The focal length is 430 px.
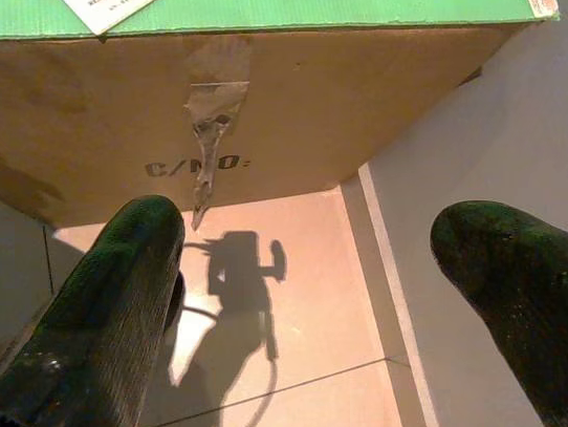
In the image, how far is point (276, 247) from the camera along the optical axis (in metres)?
0.73

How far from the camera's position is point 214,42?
268 millimetres

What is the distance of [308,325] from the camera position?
2.352 feet

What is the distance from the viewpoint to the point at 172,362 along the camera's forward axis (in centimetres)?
66.8

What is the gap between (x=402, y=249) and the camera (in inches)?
24.89

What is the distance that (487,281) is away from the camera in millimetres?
86

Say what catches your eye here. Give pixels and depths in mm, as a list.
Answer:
- cardboard box [293,100]: 369 mm

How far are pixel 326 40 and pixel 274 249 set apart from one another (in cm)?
48.5

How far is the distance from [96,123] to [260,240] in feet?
1.41

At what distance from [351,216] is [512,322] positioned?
2.200 feet

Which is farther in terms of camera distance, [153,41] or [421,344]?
[421,344]

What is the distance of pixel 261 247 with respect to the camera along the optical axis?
0.73m

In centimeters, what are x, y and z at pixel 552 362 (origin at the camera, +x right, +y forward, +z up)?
(4.5, 7.0, -2.5)

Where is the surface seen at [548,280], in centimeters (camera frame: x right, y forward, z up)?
(4.4, 7.0, -1.1)

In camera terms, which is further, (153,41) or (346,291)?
(346,291)

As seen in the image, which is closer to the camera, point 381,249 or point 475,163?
point 475,163

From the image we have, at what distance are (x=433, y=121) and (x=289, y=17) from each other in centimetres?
30.2

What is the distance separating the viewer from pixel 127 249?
75 mm
